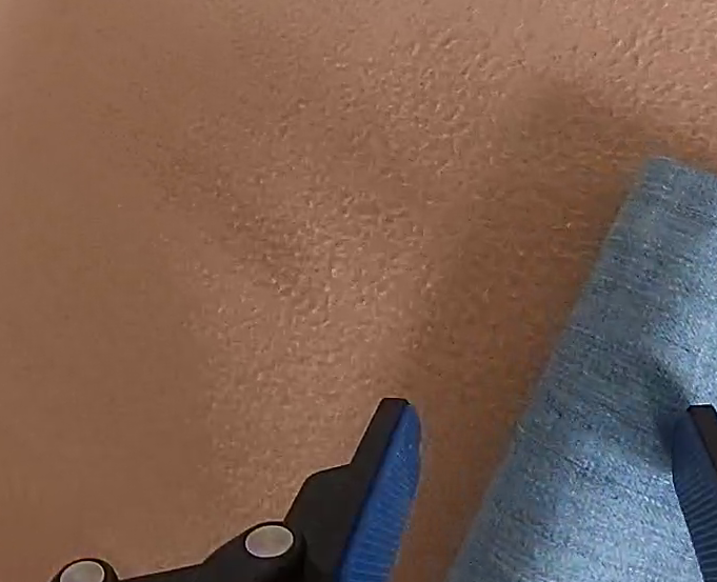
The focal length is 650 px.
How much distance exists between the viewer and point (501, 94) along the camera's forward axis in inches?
6.28

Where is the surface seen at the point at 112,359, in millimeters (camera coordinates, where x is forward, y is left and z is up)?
(202, 82, -23)

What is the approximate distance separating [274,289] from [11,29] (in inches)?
9.60

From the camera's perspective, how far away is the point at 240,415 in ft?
0.57

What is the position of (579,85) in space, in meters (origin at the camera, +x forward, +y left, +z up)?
(0.151, -0.054, 0.052)

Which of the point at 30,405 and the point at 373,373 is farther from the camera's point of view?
the point at 30,405

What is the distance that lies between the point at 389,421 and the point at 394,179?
0.08 m

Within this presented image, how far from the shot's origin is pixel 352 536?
0.275ft

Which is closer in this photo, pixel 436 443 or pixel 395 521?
pixel 395 521

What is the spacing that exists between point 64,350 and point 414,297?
13.4 cm

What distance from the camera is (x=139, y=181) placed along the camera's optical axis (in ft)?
0.70

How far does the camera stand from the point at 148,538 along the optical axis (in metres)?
0.18

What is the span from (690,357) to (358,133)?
0.346 feet

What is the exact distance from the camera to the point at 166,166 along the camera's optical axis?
208 millimetres

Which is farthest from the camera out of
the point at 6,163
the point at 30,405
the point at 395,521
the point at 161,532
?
the point at 6,163

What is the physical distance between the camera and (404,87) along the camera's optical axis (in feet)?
0.57

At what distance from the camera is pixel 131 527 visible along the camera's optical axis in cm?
18.7

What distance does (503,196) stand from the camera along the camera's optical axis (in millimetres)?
154

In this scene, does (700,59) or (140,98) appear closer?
(700,59)

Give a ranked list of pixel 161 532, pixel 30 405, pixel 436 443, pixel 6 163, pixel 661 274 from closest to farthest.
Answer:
pixel 661 274 → pixel 436 443 → pixel 161 532 → pixel 30 405 → pixel 6 163

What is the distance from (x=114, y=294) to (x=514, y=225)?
0.13 metres

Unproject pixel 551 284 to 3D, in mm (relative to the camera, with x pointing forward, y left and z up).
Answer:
(145, -44, 1)

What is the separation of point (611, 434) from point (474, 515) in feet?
0.13
